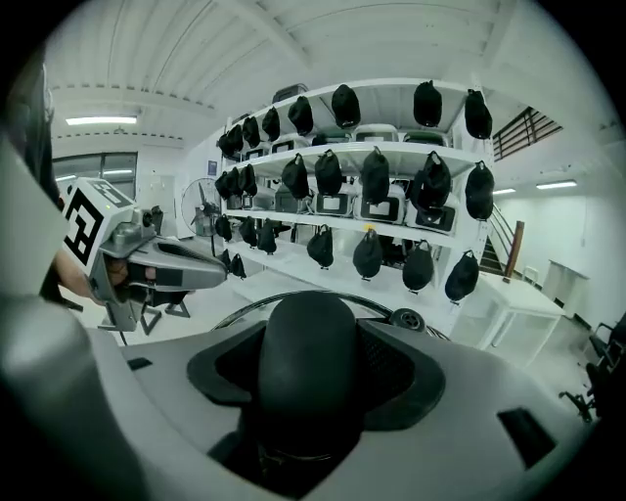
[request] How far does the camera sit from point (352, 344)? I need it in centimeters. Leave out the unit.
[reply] 9
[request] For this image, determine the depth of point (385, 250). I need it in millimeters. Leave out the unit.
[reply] 1512
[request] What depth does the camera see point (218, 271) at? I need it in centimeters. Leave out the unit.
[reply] 15
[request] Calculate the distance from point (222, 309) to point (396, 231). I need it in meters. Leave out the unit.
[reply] 1.74
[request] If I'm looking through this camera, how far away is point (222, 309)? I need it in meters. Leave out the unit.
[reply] 1.41
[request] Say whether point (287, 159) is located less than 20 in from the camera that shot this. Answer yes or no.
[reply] No
